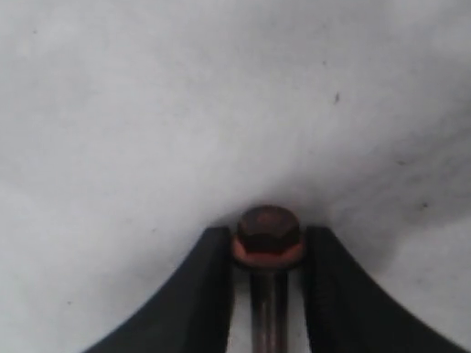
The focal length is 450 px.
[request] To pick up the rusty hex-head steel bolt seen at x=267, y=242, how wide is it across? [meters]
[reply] roughly 0.017 meters
